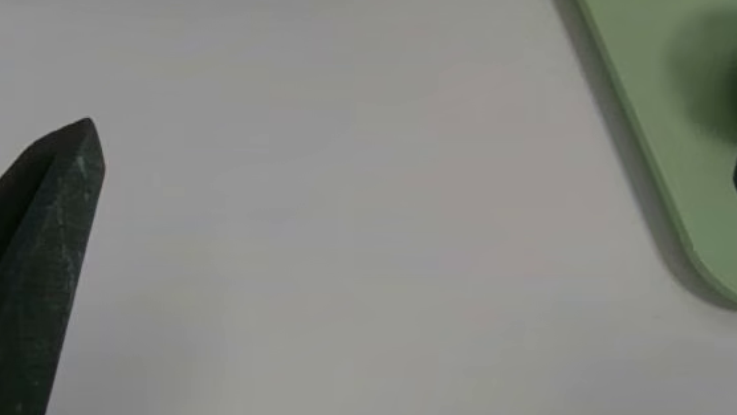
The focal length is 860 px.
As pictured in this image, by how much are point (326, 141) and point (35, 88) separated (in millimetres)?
133

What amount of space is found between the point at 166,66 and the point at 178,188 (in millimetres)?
61

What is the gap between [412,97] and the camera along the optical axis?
381mm

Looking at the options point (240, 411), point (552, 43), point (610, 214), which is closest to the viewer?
point (240, 411)

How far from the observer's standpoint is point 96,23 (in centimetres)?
39.1

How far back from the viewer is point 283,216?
1.173ft

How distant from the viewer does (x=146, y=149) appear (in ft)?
1.206

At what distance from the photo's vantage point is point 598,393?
333mm

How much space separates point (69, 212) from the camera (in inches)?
4.32

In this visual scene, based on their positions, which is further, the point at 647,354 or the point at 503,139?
the point at 503,139

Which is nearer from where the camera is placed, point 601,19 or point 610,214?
point 610,214

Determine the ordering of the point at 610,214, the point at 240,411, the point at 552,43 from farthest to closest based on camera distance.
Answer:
1. the point at 552,43
2. the point at 610,214
3. the point at 240,411

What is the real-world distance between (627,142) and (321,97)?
0.136 meters

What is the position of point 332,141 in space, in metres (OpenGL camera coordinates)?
(-0.016, 0.029, -0.372)

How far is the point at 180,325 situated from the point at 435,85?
0.499ft

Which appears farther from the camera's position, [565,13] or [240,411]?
[565,13]

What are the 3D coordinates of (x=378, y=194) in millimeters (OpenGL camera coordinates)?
(4, 6, -362)

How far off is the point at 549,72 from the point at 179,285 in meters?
0.188

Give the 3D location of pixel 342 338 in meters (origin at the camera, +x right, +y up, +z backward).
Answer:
(-0.010, -0.051, -0.339)

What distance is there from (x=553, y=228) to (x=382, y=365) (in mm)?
92

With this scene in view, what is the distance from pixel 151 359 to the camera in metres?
0.333

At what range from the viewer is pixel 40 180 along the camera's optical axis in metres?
0.106

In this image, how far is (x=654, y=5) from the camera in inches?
15.76
